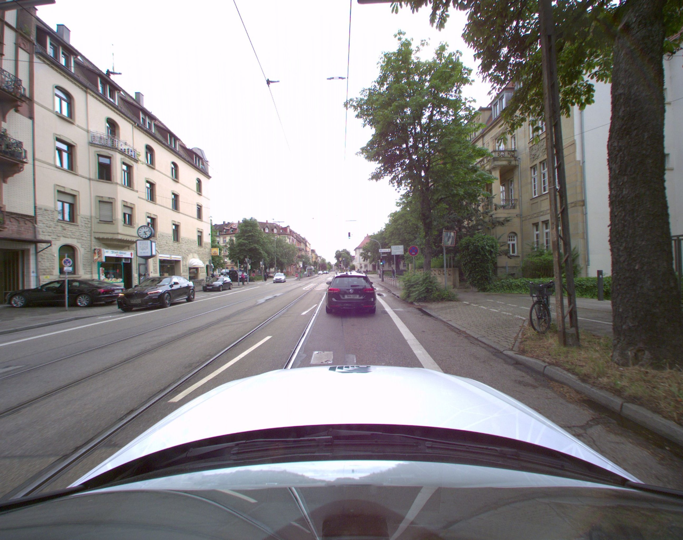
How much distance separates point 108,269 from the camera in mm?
21599

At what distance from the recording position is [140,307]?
12363 millimetres

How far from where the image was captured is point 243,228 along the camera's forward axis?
52.5 m

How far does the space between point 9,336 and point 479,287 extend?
740 inches

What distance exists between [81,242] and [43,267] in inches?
115

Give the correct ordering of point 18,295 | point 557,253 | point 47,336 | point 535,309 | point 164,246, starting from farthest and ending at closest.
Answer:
point 164,246
point 18,295
point 47,336
point 535,309
point 557,253

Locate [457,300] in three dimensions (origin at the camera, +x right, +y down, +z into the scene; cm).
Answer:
(500, 144, 1152)

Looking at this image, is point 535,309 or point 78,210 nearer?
point 535,309

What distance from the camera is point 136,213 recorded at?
70.8 ft

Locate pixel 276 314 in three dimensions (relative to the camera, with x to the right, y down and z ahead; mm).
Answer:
(-2572, 1666, 9339)

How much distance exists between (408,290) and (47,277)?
21770 mm

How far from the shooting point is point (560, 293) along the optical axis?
14.6ft

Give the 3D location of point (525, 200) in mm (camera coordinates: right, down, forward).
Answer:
(13257, -4945, 18934)

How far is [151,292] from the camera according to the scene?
12.5 metres

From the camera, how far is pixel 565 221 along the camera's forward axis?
4489 millimetres

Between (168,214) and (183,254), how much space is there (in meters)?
4.79

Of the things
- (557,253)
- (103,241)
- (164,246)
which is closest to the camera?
(557,253)

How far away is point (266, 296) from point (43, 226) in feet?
46.1

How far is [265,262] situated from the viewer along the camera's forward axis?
5901cm

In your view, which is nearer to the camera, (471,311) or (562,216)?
(562,216)

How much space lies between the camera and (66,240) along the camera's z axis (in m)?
17.0

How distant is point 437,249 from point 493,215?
6.64 m

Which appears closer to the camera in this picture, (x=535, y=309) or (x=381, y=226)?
(x=535, y=309)
